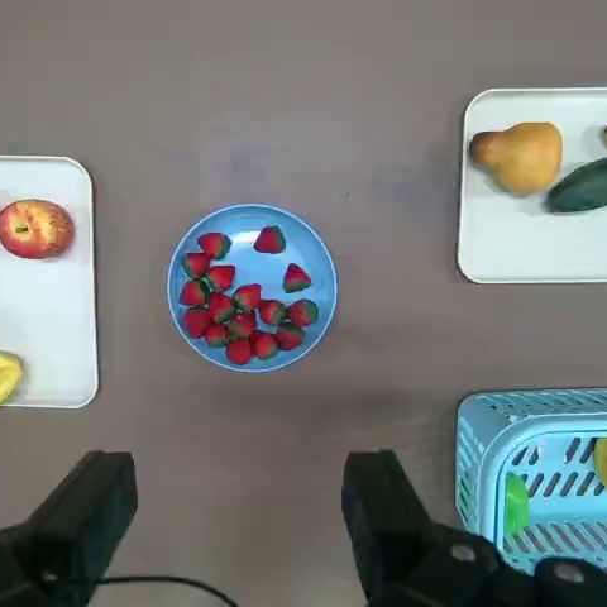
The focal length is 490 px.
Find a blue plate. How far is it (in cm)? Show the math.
Location: (240, 221)
Endpoints: (167, 288), (337, 288)
Span in the image = 337 − 167 = 170 px
Physical span ≈ 19.9 cm
Depth = focal length × physical span ÷ span in the image = 490 × 19.9 ÷ 170 = 57.4 cm
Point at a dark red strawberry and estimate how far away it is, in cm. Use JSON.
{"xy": [297, 281], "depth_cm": 57.6}
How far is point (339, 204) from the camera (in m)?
0.577
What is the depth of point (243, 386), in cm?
61.7
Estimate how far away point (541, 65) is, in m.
0.547
